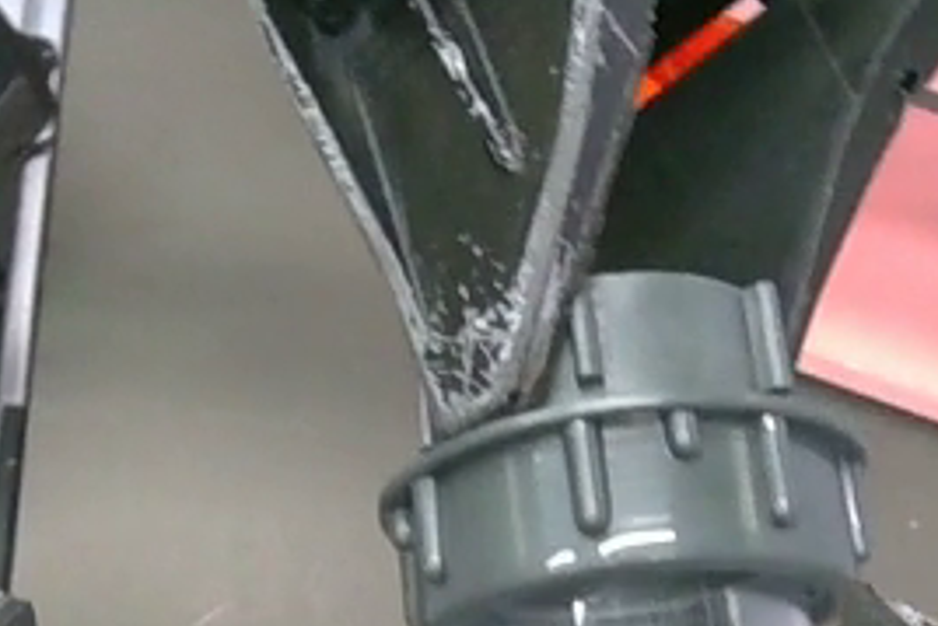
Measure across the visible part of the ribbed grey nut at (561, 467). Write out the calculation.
Real size ≈ 6.1 cm
Opposite edges: (386, 491), (847, 428)
Size in the image = sqrt((847 - 386)^2 + (491 - 428)^2) = 465 px
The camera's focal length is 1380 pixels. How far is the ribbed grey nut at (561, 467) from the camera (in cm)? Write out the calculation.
Depth = focal length * real size / size in the image = 1380 * 6.1 / 465 = 18.1 cm
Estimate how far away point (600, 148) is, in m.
0.177
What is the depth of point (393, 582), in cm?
54.3
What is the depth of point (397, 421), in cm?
58.1
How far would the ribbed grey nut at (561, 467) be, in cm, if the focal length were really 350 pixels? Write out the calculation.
Depth = focal length * real size / size in the image = 350 * 6.1 / 465 = 4.6 cm
